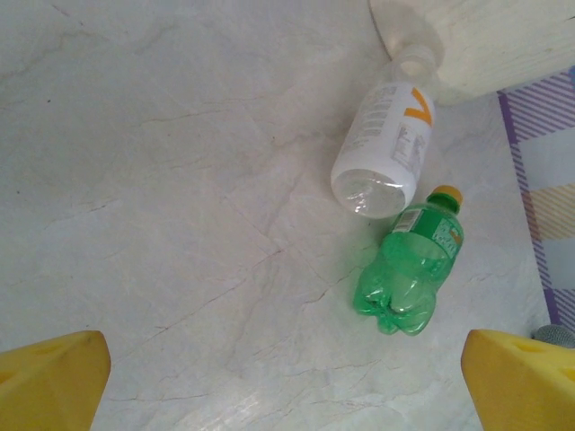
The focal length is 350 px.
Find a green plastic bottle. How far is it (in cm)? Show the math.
Pixel: (398, 286)
Opposite edges: (382, 244), (448, 272)
Span in the image = sqrt((448 - 382)**2 + (272 - 244)**2) = 72 px
Actual span ~ 5.7 cm
Distance from the camera = focal length * actual span / span in the image = 350 * 5.7 / 72 = 27.7 cm
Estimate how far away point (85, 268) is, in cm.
18.8
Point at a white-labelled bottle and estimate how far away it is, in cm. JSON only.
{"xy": [375, 171], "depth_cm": 25.0}
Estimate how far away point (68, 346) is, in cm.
7.8
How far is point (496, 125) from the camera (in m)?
0.532
